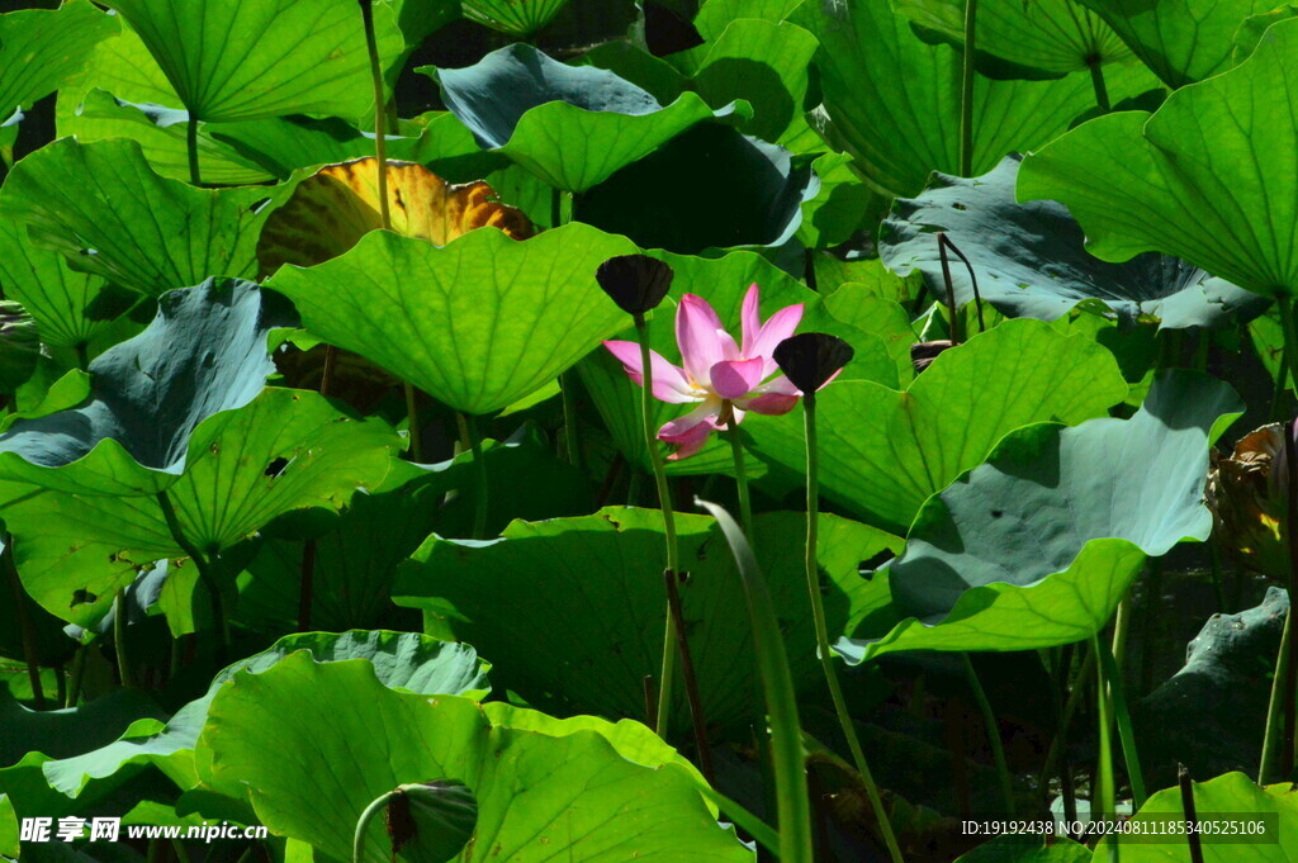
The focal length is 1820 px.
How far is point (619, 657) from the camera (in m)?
2.116
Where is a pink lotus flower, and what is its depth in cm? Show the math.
Pixel: (715, 370)
Edge pixels: (655, 396), (801, 318)
Span in pixels = √((801 - 655)² + (396 - 318)²) = 166 px
Physical span ≈ 16.9 cm
Distance = focal length · physical span / span in pixels = 1820 · 16.9 / 166 = 185.3 cm
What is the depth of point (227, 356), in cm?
224.0
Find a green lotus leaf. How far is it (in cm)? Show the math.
Pixel: (619, 605)
Edge pixels: (397, 601), (857, 601)
Span in pixels = 857 - 397 = 460 px
Physical span ≈ 52.6 cm
Distance = focal length · physical span / span in pixels = 1820 · 52.6 / 460 = 208.1 cm
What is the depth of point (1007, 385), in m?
2.103
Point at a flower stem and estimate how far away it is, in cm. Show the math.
Pixel: (666, 529)
Edge pixels: (639, 314), (666, 735)
Span in pixels = √((666 - 639)² + (735 - 314)²) = 422 px
Physical span ≈ 43.0 cm
Distance = focal length · physical span / span in pixels = 1820 · 43.0 / 422 = 185.5 cm
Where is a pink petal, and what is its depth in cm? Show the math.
Pixel: (661, 373)
Edge pixels: (605, 341), (697, 399)
Span in pixels = √((697 - 605)² + (399 - 341)²) = 109 px
Physical span ≈ 11.4 cm
Distance = focal length · physical span / span in pixels = 1820 · 11.4 / 109 = 190.3 cm
